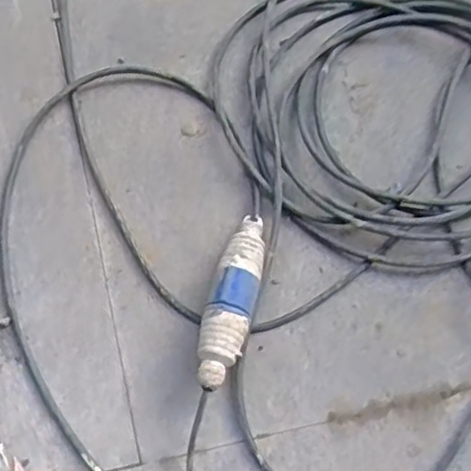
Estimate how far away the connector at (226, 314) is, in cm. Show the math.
Endpoints: (255, 216), (209, 391)
Physical size ≈ 19.6 cm
Size in pixels = √((255 - 209)² + (391 - 216)²) = 181 px
Focal length ≈ 640 px
Depth = focal length · physical size / size in pixels = 640 · 19.6 / 181 = 69.3 cm
